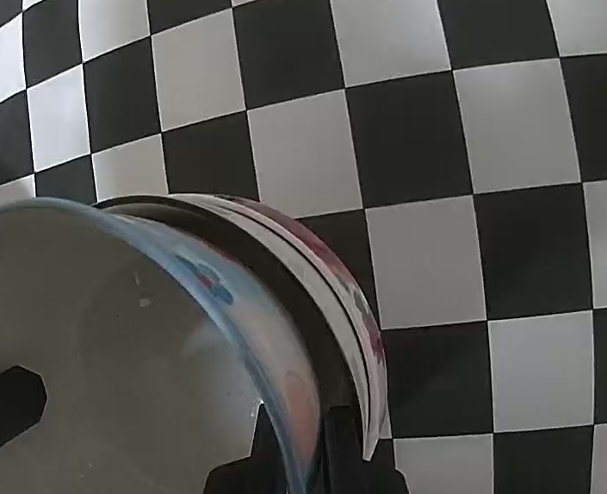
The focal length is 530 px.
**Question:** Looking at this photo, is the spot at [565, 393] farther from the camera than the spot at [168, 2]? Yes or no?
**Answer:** no

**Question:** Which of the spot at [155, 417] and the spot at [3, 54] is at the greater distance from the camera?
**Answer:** the spot at [3, 54]

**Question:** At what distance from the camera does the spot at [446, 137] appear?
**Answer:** roughly 16.2 centimeters

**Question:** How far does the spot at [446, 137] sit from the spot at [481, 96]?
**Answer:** roughly 1.8 centimeters

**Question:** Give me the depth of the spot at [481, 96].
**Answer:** roughly 15.7 centimeters

